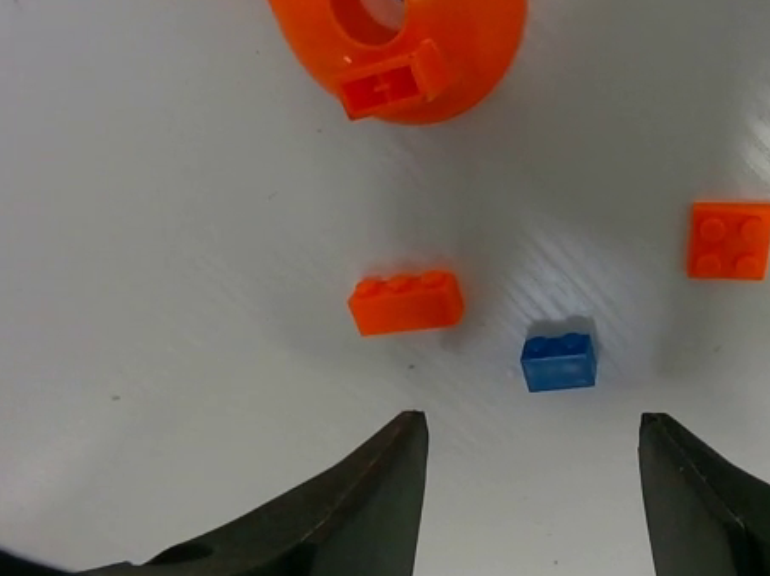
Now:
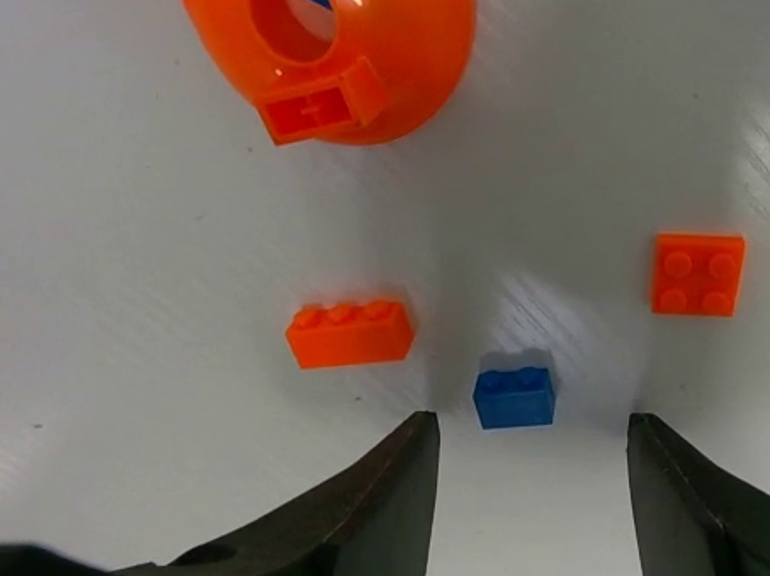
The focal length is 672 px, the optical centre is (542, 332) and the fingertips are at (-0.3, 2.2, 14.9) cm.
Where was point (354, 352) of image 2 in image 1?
[410, 320]
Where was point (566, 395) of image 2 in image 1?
[607, 358]
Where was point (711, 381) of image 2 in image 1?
[744, 344]
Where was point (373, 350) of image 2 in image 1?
[427, 318]
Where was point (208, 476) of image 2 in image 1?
[269, 446]
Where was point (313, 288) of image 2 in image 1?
[374, 260]
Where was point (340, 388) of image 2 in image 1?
[396, 356]
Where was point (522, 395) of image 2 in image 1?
[566, 358]
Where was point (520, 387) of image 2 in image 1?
[564, 351]
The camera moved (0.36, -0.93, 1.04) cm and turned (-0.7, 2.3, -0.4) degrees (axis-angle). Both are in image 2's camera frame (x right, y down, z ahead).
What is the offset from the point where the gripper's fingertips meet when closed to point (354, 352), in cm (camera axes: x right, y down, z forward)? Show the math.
In image 1: (410, 320)
Lens distortion: small
With the camera's turn undone = (410, 320) rotated by (0.7, -2.3, 0.4) degrees = (382, 311)
Shift in y = 311 − 352 = -41 px
Pixels from centre = 311 − 332 = -21 px
Depth = (focal length × move down − pixels from centre × move ahead) / shift = (672 × (-0.93) − (-21) × 1.04) / (-41) = (-624.96 − (-21.84)) / (-41) = -603.12 / (-41) = 14.7 cm
Right of the camera = (x − centre x) × depth / focal length = (354 − 542) × 14.7 / 672 = -4.1 cm
Down from the camera = (y − centre y) × depth / focal length = (352 − 332) × 14.7 / 672 = 0.4 cm
Offset = (right, down, depth) − fingertips = (-4.1, 0.4, 14.7) − (-0.3, 2.2, 14.9) = (-3.8, -1.8, -0.2) cm
If I closed now, would that point be between the fingertips? maybe
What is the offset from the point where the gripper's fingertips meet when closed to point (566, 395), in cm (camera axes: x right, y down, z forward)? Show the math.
In image 1: (607, 358)
Lens distortion: small
With the camera's turn undone = (607, 358) rotated by (0.7, -2.3, 0.4) degrees = (580, 350)
Shift in y = 350 − 395 = -45 px
Pixels from centre = 350 − 332 = 18 px
Depth = (focal length × move down − pixels from centre × move ahead) / shift = (672 × (-0.93) − 18 × 1.04) / (-45) = (-624.96 − 18.72) / (-45) = -643.68 / (-45) = 14.3 cm
Right of the camera = (x − centre x) × depth / focal length = (566 − 542) × 14.3 / 672 = 0.5 cm
Down from the camera = (y − centre y) × depth / focal length = (395 − 332) × 14.3 / 672 = 1.3 cm
Offset = (right, down, depth) − fingertips = (0.5, 1.3, 14.3) − (-0.3, 2.2, 14.9) = (0.8, -0.9, -0.6) cm
If I closed now, would that point be between the fingertips? yes
